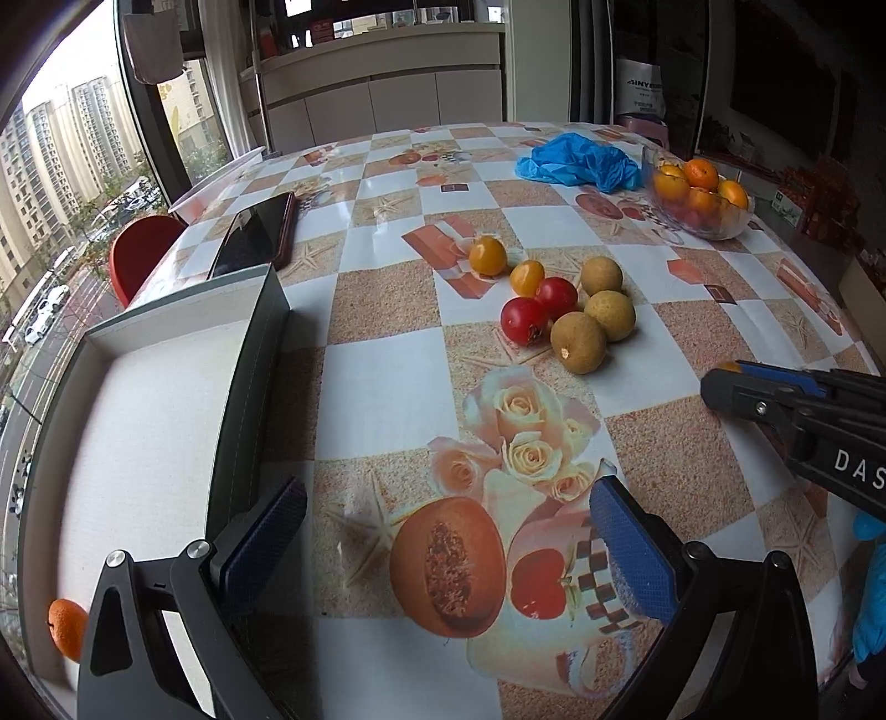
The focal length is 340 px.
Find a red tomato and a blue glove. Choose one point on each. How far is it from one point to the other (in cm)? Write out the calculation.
Red tomato: at (524, 318), depth: about 15.2 cm
Blue glove: at (570, 158), depth: about 27.5 cm
Gap across the image: about 21.2 cm
Depth gap = 27.5 - 15.2 = 12.3 cm
Distance = sqrt(gap across the image^2 + depth gap^2) = sqrt(21.2^2 + 12.3^2) = 24.5 cm
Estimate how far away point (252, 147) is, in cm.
109.8
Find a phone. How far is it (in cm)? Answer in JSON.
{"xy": [259, 236], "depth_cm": 25.6}
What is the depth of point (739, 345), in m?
0.156
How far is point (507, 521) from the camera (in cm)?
11.7
